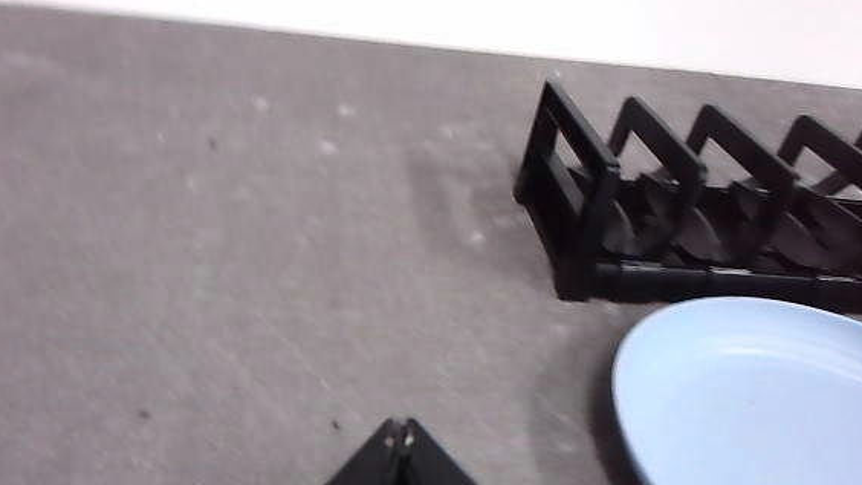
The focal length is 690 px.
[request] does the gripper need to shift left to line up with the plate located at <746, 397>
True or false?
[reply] False.
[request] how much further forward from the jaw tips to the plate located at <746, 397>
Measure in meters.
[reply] Approx. 0.167 meters.
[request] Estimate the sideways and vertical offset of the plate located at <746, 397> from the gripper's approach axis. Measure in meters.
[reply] Right 0.157 meters; down 0.079 meters.
